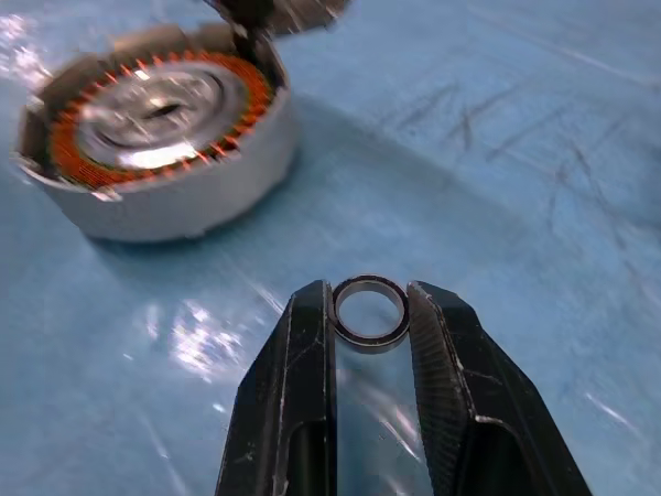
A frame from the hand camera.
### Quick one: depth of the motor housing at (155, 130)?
14.2 centimeters

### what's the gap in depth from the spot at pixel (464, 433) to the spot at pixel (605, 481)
3.8 centimeters

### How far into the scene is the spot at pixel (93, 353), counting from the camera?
13.0 centimeters

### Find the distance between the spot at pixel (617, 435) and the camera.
10.5 centimeters

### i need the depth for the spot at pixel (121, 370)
12.6 centimeters

